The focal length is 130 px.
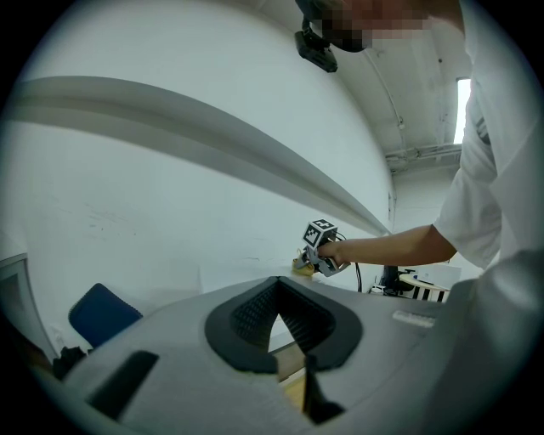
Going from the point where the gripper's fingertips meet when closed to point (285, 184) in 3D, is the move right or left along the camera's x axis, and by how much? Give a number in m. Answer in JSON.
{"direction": "right", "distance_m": 0.055}

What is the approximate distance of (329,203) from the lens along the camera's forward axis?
941 millimetres

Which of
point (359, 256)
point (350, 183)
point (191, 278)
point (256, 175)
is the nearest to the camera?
point (359, 256)

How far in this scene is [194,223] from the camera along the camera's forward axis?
451 millimetres

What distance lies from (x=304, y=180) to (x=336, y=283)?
0.968m

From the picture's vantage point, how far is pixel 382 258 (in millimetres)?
245

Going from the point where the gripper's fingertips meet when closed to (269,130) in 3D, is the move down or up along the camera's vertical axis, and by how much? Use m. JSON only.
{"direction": "up", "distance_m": 0.391}

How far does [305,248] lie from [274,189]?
38.0cm

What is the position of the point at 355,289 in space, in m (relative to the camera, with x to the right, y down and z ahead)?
(1.064, 0.946, 1.373)

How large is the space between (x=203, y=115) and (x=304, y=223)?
742 millimetres

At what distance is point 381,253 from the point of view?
0.246 metres

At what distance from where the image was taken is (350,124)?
0.984 meters

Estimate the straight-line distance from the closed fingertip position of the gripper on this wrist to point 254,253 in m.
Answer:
0.511

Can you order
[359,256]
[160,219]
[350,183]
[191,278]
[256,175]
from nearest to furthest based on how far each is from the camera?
[359,256]
[160,219]
[191,278]
[256,175]
[350,183]

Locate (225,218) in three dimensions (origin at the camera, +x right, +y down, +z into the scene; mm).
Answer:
(-203, 9, 521)

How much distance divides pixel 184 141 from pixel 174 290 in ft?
1.964

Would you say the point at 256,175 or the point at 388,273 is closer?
the point at 256,175

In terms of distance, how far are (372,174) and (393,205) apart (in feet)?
6.459

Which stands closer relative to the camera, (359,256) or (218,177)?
(359,256)

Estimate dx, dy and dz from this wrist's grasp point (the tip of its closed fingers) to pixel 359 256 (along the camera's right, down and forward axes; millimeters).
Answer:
(209, 47, 175)

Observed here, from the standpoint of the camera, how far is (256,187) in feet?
1.968

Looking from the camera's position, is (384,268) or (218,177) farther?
(384,268)

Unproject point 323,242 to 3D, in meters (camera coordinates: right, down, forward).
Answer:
(0.146, 0.076, 0.360)

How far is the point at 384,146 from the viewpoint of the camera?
1977 millimetres

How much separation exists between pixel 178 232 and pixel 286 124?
62.7 cm

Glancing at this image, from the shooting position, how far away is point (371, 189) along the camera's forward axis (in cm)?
120.6

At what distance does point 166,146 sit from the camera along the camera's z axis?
375mm
